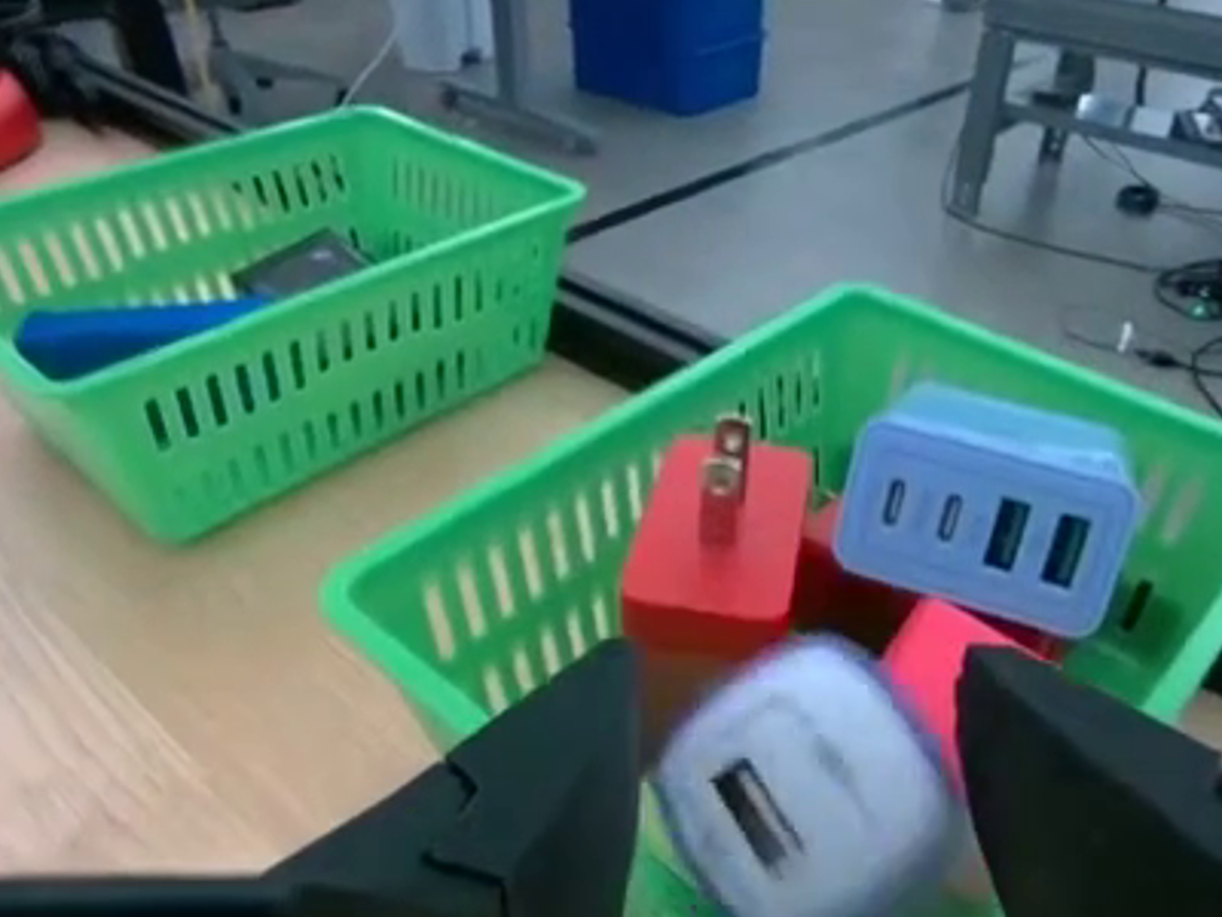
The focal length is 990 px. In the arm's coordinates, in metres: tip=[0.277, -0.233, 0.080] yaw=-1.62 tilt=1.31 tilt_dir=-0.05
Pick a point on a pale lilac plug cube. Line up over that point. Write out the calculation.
Pale lilac plug cube: pixel (786, 784)
Spot straight below the gripper: (784, 798)
Error right in the picture ≈ 0.000 m
Error up in the picture ≈ 0.002 m
Picture right, in the arm's axes = (cos(yaw), sin(yaw)) = (cos(-1.62), sin(-1.62)) = (-0.049, -0.999)
Picture up, in the arm's axes = (-sin(yaw), cos(yaw)) = (0.999, -0.049)
Move = error right · picture right + error up · picture up = 0.000 · (-0.049, -0.999) + 0.002 · (0.999, -0.049) = (0.002, 0.000) m
New position = tip + move = (0.277, -0.233) + (0.002, 0.000) = (0.279, -0.233) m
Length of the move = √(0.002² + 0.000²) = 0.002 m
Lined up before moving (within 0.02 m)? 0.002 < 0.02, so yes
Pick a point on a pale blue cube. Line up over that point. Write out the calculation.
Pale blue cube: pixel (988, 518)
Spot straight below the gripper: (784, 798)
Error right in the picture ≈ 0.037 m
Error up in the picture ≈ 0.055 m
Picture right, in the arm's axes = (cos(yaw), sin(yaw)) = (cos(-1.62), sin(-1.62)) = (-0.049, -0.999)
Picture up, in the arm's axes = (-sin(yaw), cos(yaw)) = (0.999, -0.049)
Move = error right · picture right + error up · picture up = 0.037 · (-0.049, -0.999) + 0.055 · (0.999, -0.049) = (0.053, -0.040) m
New position = tip + move = (0.277, -0.233) + (0.053, -0.040) = (0.330, -0.273) m
Length of the move = √(0.053² + (-0.040)²) = 0.066 m
Lined up before moving (within 0.02 m)? 0.066 ≥ 0.02, so no
